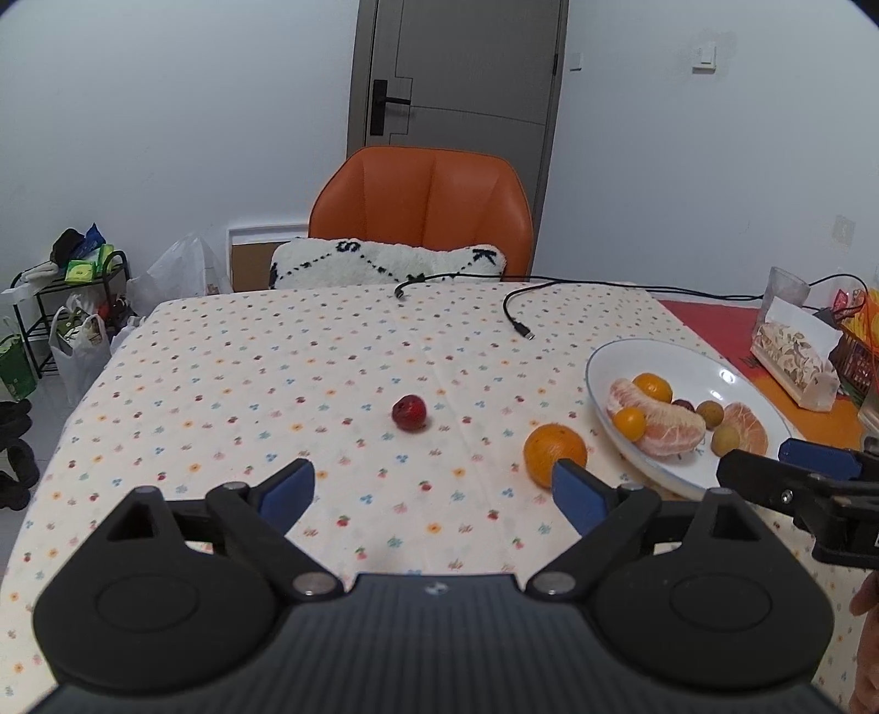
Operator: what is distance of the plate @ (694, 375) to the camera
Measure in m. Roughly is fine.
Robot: 0.35 m
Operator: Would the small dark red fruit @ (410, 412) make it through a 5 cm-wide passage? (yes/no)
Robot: yes
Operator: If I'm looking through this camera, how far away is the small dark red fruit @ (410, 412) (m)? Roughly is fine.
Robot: 0.28 m
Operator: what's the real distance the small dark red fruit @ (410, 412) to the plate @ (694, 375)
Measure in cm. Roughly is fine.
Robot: 28 cm
